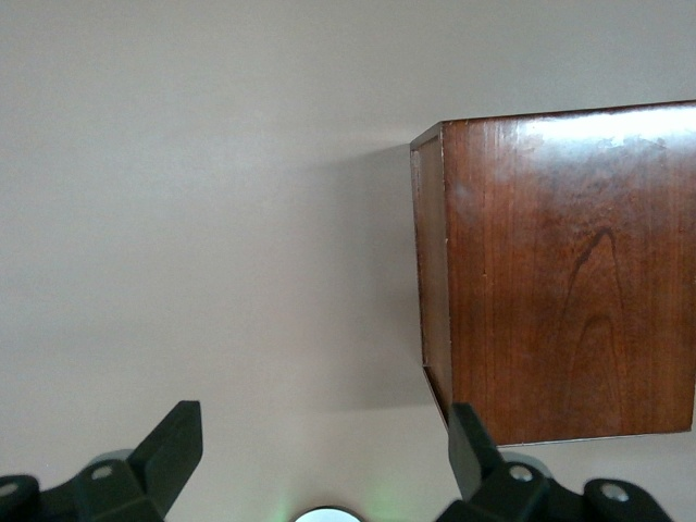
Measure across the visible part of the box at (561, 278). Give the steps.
Physical size ≈ 34.0 cm
Edge pixels: (552, 113), (570, 438)
Size in the image = sqrt((570 - 552)^2 + (438 - 113)^2) = 325 px
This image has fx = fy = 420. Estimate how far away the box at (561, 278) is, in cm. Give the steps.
Distance = focal length * physical size / size in the image = 420 * 34.0 / 325 = 43.9 cm
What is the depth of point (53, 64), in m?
0.59
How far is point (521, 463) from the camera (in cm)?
12.4
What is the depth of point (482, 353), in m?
0.44
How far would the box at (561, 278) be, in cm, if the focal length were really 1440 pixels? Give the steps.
Distance = focal length * physical size / size in the image = 1440 * 34.0 / 325 = 150.6 cm
